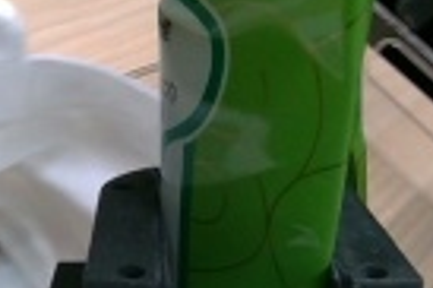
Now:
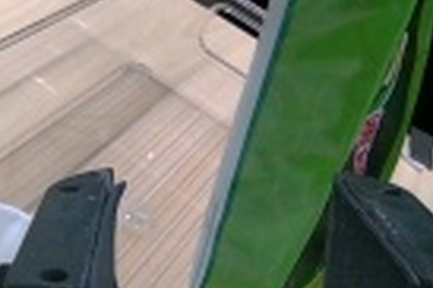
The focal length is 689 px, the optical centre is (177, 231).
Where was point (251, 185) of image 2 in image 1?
moved
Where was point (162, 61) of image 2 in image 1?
hidden
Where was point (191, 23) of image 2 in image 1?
hidden
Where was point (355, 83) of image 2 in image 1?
moved
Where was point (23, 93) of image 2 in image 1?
hidden
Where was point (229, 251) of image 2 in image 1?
moved
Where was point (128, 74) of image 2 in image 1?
hidden
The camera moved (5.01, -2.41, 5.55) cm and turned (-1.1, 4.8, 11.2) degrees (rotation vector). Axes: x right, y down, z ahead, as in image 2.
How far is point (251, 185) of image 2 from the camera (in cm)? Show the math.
Same point in image 1: it moved, so can't triangulate
Estimated depth ≈ 12.8 cm
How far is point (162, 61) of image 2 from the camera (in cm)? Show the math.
Same point in image 1: hidden, so can't triangulate
Estimated depth ≈ 47.1 cm
